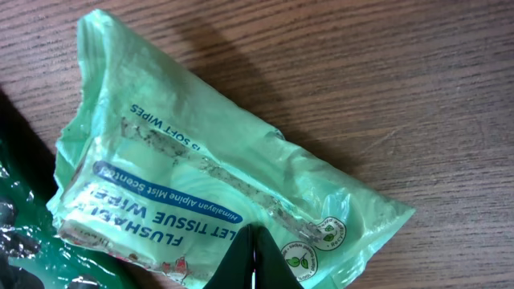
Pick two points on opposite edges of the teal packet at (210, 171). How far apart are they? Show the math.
Physical span ≈ 6.4 cm
Edges: (148, 269), (248, 112)
Apparent span = sqrt((248 - 148)^2 + (269 - 112)^2) = 186 px
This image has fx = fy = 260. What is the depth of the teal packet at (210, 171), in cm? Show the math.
Depth = focal length * physical span / apparent span = 260 * 6.4 / 186 = 8.9 cm
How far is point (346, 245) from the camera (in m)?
0.096
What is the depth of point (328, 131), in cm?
10.9
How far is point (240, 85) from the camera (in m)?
0.107
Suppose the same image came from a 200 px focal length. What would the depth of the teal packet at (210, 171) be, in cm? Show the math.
Depth = focal length * physical span / apparent span = 200 * 6.4 / 186 = 6.9 cm
